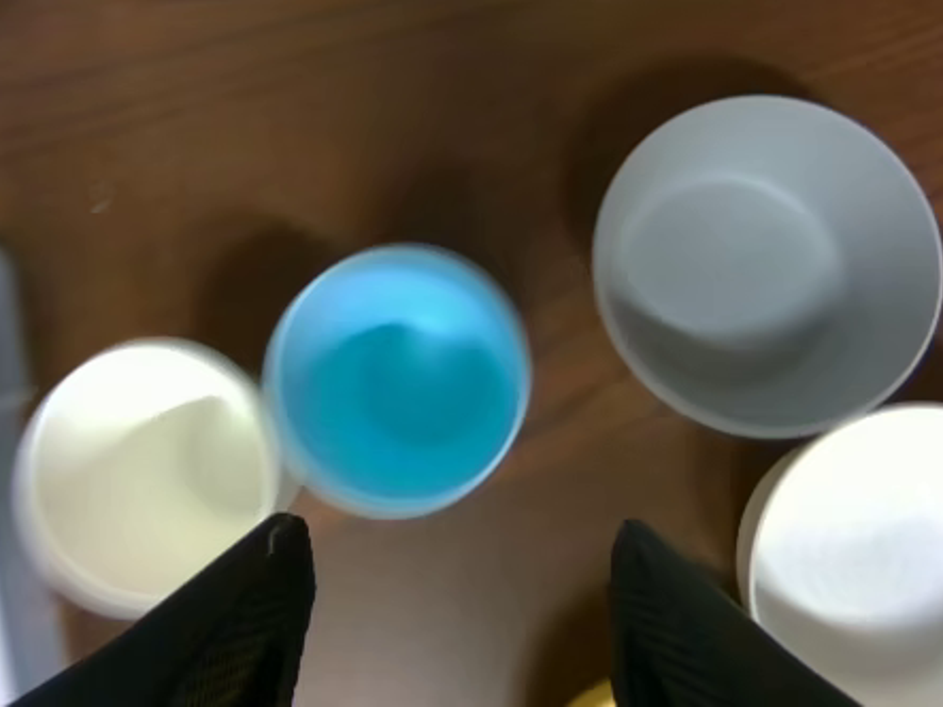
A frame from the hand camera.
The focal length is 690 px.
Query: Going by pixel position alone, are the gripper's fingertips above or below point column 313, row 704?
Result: Above.
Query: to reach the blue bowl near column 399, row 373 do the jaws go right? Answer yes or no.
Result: No.
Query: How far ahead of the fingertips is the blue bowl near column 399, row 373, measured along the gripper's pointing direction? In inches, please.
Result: 6.9
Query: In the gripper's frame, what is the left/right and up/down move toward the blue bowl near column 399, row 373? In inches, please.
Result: left: 0.9, down: 2.6
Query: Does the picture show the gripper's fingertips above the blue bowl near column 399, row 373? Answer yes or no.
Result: No.
